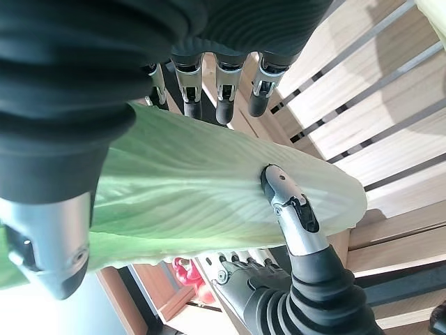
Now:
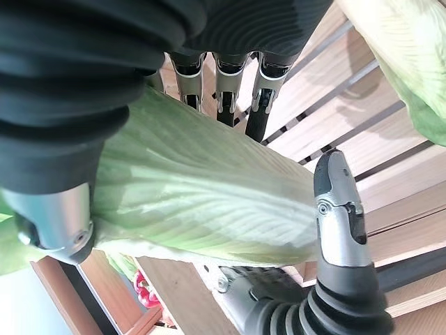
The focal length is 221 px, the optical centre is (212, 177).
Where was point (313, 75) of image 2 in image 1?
[358, 64]
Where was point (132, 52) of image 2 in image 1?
on the gripper
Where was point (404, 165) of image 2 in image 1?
out of view
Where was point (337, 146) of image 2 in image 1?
[379, 142]
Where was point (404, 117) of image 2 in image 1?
out of view
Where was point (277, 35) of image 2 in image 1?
on the gripper
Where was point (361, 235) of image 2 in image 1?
moved
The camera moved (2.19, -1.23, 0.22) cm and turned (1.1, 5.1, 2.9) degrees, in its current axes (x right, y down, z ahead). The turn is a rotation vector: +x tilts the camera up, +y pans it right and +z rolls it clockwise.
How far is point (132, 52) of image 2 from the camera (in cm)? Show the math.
Match in image 1: it moves with the camera, so can't triangulate
Depth by eye ≈ 5.3 cm
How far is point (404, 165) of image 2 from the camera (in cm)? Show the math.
Match in image 1: out of view, so can't triangulate
Depth by eye ≈ 39.9 cm
